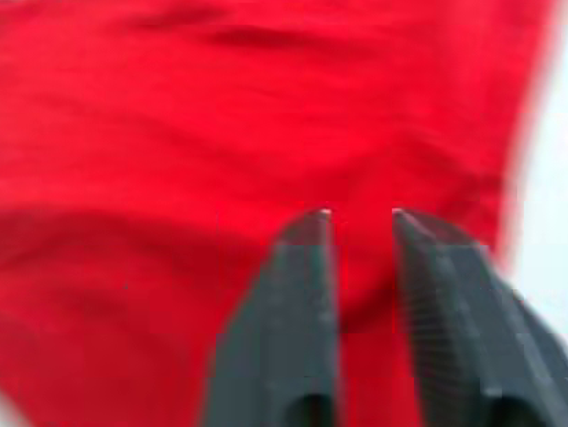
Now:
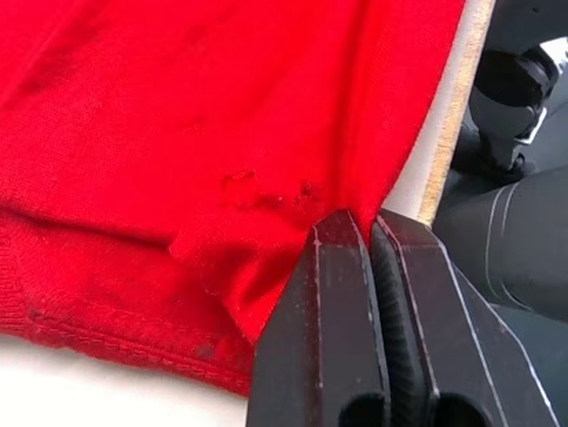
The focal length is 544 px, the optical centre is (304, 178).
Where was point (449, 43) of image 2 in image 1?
moved
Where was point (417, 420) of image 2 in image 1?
on the gripper
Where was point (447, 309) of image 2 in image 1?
on the gripper
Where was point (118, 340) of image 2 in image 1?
out of view
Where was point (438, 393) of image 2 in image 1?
on the gripper
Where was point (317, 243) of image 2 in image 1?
on the gripper
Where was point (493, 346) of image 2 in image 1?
on the gripper
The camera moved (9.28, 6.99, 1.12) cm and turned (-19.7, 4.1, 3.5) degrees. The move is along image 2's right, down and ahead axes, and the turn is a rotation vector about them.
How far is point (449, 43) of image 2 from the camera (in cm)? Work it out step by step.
Same point in image 1: it moved, so can't triangulate
Estimated depth ≈ 10.1 cm
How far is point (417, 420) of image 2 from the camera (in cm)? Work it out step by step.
Same point in image 1: it moves with the camera, so can't triangulate
Estimated depth ≈ 6.1 cm
